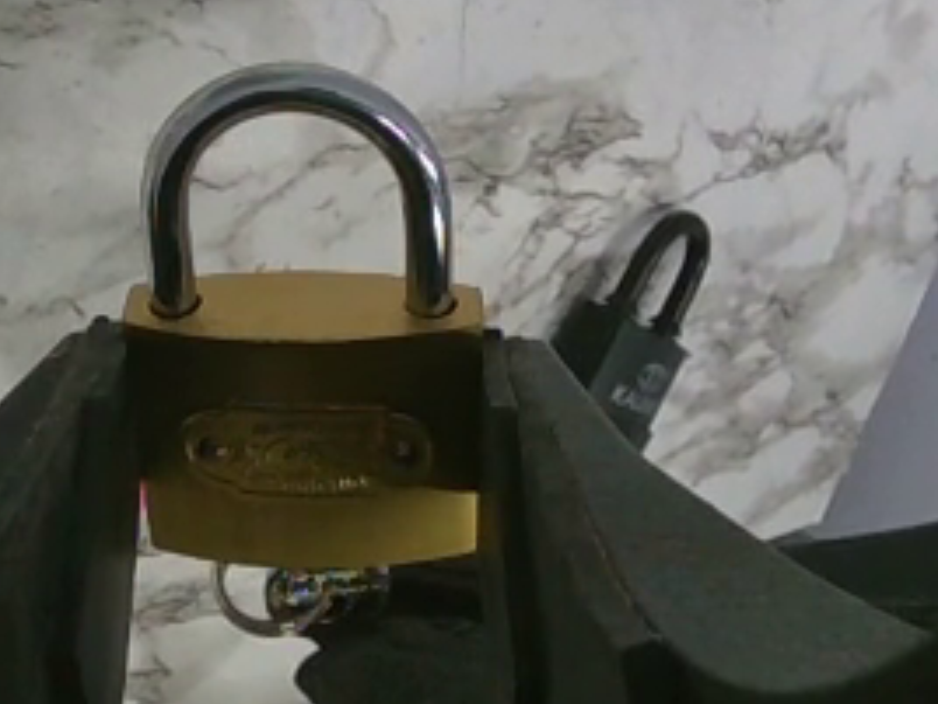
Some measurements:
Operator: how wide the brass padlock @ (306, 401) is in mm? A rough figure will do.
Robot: 36
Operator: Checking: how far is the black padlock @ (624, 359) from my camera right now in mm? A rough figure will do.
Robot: 441
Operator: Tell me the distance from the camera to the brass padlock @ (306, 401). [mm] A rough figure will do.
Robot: 137
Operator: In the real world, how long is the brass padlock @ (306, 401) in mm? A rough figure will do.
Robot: 52
